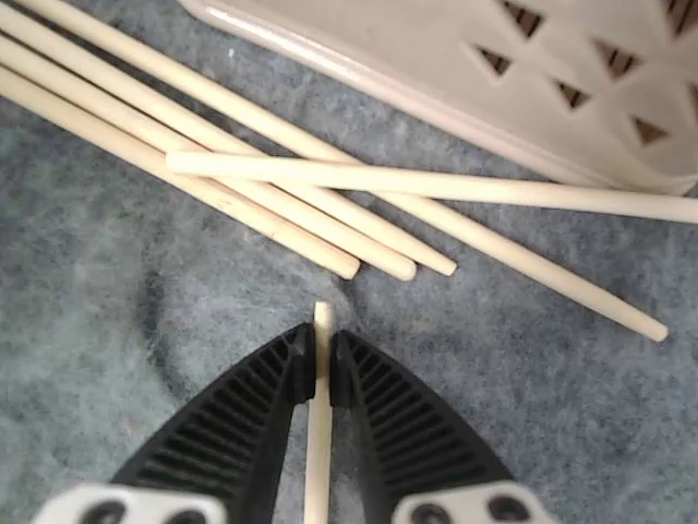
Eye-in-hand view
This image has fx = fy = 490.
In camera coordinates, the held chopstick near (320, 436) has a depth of 0.120 m.
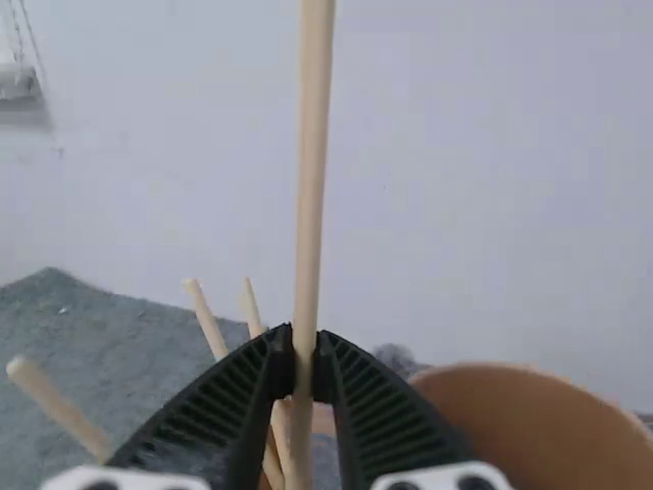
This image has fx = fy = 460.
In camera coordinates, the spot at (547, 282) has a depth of 0.345 m.
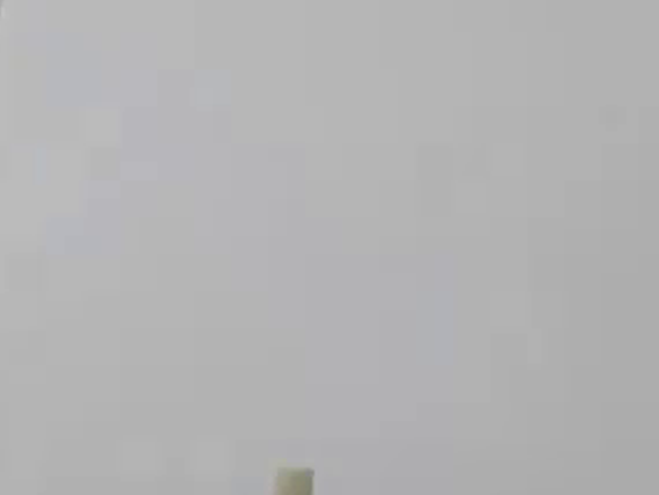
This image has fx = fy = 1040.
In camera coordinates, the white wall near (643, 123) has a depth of 0.425 m.
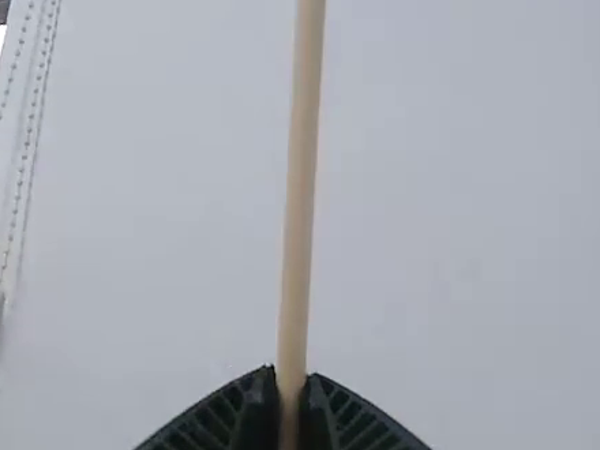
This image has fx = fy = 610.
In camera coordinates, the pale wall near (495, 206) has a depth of 0.379 m.
